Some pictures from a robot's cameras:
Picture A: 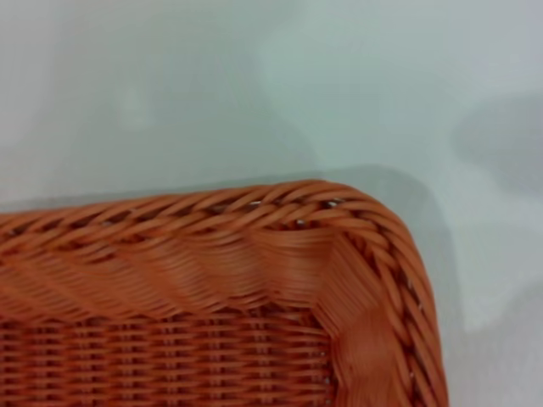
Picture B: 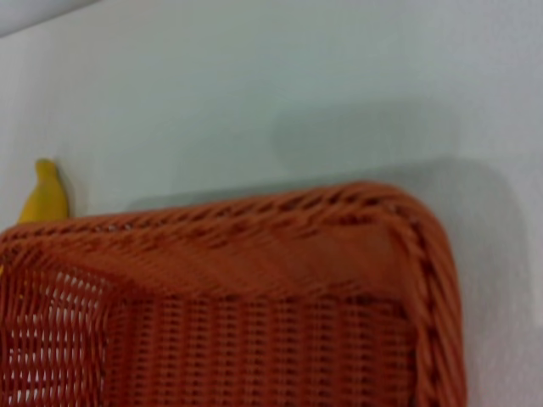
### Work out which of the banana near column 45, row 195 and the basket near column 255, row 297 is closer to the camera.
The basket.

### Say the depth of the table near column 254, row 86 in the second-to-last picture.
10.8 inches.

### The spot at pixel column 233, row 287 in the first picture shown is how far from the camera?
9.4 inches.

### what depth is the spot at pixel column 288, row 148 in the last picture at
12.6 inches.

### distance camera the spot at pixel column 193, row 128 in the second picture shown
14.5 inches.

